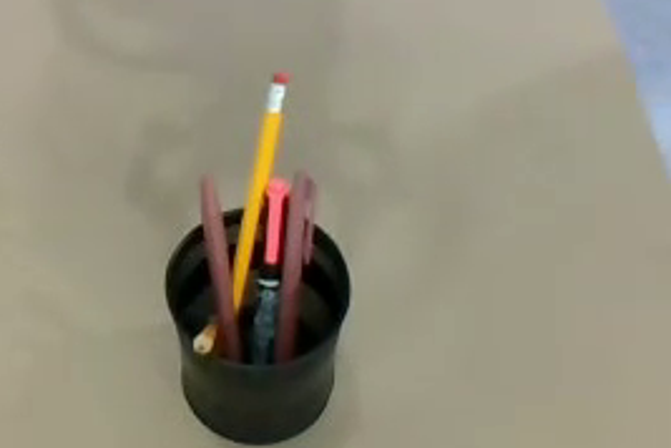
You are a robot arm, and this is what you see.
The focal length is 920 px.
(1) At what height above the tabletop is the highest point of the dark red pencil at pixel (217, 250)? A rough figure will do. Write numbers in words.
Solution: Four inches
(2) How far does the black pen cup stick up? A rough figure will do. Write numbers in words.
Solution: Three inches
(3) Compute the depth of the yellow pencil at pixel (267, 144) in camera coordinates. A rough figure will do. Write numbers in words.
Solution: Sixteen inches
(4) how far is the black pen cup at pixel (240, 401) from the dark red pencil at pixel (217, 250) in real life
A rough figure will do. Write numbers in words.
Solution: Three inches
